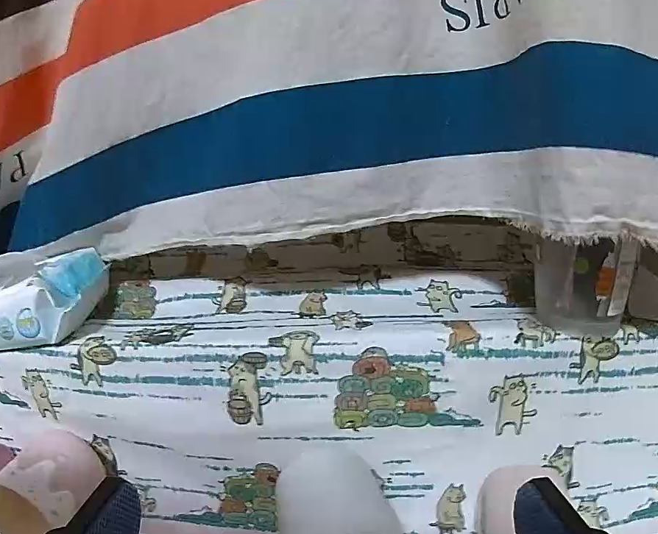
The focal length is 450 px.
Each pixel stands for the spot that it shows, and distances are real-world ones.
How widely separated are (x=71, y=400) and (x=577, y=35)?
0.448 meters

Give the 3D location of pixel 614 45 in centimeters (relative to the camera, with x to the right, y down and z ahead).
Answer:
(16.1, -13.7, 20.1)

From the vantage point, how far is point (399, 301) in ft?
1.237

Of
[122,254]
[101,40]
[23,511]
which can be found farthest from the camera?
[122,254]

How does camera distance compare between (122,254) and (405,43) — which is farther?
(122,254)

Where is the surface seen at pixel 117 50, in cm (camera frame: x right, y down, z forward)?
(-16.9, -18.6, 31.2)

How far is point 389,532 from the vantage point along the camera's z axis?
212mm

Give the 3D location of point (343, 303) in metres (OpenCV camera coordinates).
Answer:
(0.012, 0.031, 0.379)

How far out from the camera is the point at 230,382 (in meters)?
0.312

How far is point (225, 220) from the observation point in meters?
0.341

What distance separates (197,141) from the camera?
33.8cm

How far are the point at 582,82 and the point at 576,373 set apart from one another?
8.25 inches

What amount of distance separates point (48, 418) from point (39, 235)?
0.585ft

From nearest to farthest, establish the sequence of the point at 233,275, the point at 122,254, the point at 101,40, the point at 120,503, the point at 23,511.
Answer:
the point at 120,503
the point at 23,511
the point at 101,40
the point at 122,254
the point at 233,275

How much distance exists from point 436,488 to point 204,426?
18.8 cm

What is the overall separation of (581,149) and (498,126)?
3.24 inches

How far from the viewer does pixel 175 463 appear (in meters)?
0.330

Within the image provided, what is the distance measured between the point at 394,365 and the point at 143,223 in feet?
0.831

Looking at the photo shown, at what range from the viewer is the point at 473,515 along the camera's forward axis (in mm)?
303

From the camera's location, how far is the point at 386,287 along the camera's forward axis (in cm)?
39.3

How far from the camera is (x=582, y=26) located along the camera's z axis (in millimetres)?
204

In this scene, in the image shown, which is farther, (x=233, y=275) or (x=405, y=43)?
(x=233, y=275)

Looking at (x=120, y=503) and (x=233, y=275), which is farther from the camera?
(x=233, y=275)
